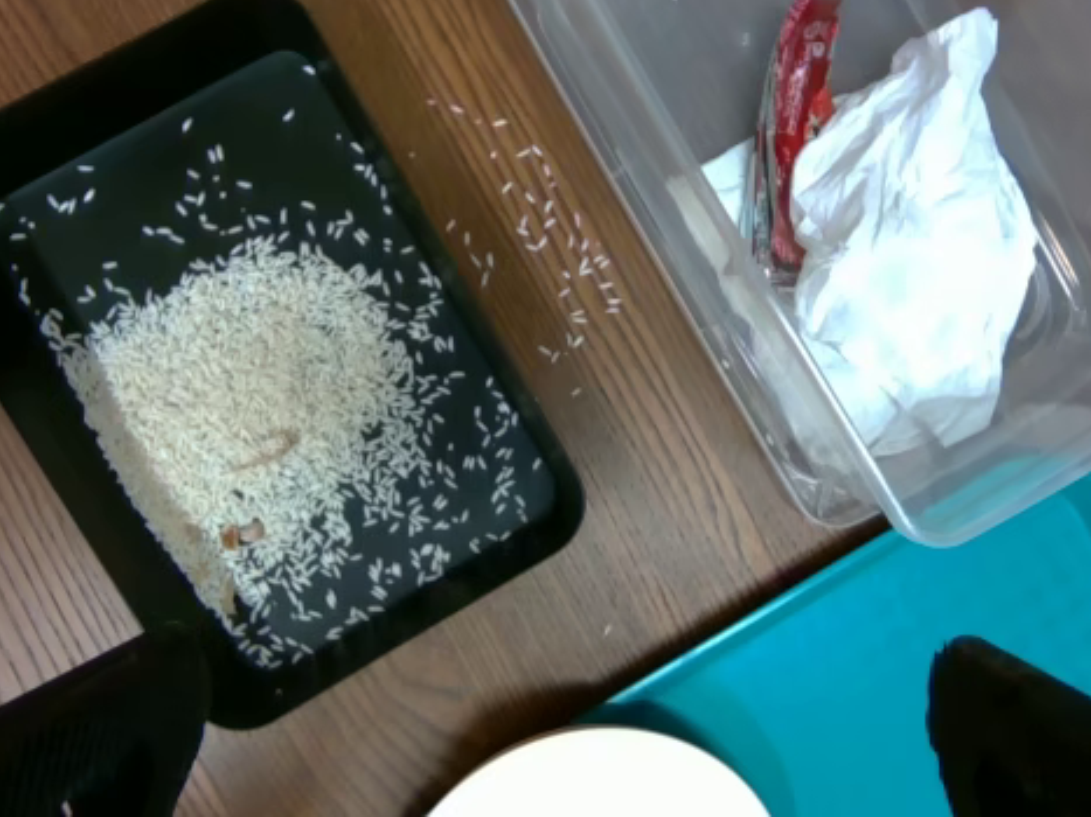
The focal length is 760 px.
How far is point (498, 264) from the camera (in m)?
0.357
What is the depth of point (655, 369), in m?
0.365
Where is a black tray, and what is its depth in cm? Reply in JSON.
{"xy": [68, 127], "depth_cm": 32.9}
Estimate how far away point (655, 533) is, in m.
0.365
